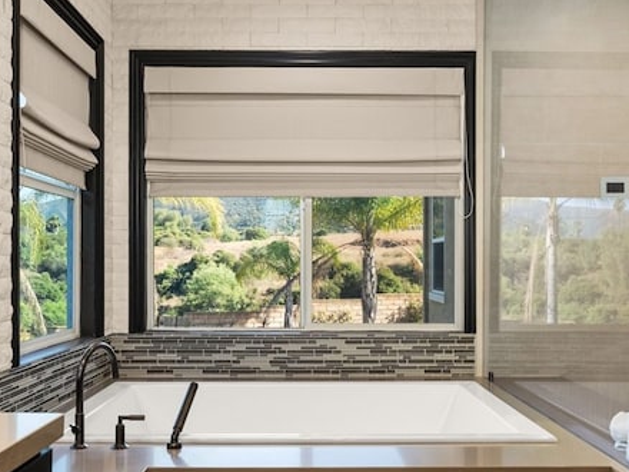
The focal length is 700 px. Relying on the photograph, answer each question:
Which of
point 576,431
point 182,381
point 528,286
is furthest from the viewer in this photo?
point 182,381

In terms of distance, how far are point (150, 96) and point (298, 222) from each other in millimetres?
964

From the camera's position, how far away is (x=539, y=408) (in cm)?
277

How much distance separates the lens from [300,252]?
3544 mm

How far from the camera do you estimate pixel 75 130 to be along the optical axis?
289cm

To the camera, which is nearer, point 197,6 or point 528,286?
point 528,286

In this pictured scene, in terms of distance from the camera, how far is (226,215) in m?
3.54

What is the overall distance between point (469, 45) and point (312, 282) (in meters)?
1.41

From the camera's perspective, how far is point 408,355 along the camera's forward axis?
343cm

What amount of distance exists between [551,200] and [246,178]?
1.46 meters

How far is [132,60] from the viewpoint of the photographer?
3.48 metres

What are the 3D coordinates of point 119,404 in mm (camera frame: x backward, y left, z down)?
(-2983, 840, 723)

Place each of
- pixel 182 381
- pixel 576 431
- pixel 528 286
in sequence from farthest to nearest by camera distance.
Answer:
pixel 182 381, pixel 528 286, pixel 576 431

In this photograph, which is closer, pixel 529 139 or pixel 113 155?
pixel 529 139

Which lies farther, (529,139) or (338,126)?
(338,126)

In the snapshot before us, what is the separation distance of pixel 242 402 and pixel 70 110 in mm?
1510

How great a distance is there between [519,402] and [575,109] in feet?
4.02

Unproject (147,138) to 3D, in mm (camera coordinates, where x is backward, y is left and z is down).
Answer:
(-3471, 826, -485)

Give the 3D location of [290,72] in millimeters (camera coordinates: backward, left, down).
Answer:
(-3455, 116, -804)

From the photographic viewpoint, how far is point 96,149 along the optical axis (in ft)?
10.7

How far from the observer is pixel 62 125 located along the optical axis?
2.74m

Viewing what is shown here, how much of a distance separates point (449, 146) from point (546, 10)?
873 millimetres

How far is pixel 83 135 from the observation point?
3.01m
